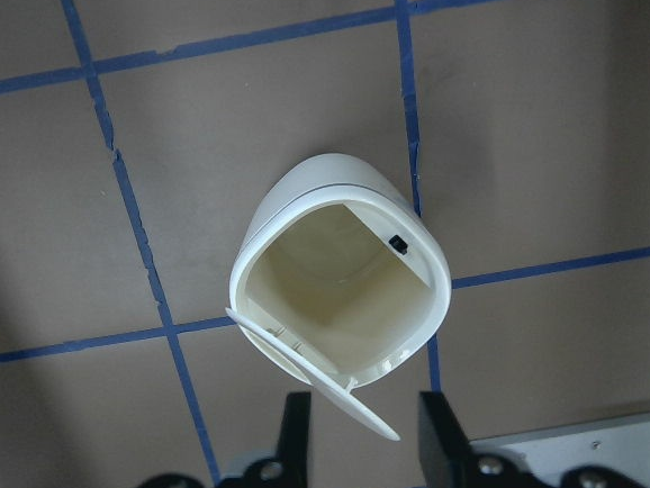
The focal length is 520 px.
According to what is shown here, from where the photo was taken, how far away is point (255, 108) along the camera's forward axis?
41.3cm

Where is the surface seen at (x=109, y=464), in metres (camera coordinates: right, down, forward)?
(-0.227, 0.233, 0.554)

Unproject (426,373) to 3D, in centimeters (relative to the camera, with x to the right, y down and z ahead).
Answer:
(10.1, 12.9, 51.7)

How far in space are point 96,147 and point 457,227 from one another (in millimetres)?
311

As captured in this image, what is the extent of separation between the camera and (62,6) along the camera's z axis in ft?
1.241

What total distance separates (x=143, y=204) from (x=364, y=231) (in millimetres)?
190

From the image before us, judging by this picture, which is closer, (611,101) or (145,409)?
(611,101)

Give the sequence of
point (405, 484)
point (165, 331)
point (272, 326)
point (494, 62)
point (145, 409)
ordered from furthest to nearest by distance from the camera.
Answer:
point (405, 484) → point (145, 409) → point (165, 331) → point (494, 62) → point (272, 326)

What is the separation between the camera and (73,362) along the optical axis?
503 mm

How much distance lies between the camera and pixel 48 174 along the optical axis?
1.408 ft

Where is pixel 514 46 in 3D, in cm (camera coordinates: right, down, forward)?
(14.7, -15.3, 39.8)

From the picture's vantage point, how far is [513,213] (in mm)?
453

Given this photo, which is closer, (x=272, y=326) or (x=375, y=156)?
(x=272, y=326)

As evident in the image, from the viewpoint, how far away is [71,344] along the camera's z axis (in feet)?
1.625

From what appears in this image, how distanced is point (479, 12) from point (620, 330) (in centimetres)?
33.0

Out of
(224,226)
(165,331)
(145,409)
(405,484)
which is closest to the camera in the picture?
(224,226)

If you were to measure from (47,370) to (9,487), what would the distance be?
16.6 cm

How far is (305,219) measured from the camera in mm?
446

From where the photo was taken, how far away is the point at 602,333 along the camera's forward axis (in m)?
0.504

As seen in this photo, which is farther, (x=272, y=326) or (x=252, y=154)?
(x=252, y=154)

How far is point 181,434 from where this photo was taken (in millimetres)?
540

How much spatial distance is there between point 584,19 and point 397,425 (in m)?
0.409

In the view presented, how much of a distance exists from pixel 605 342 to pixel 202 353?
0.392 m
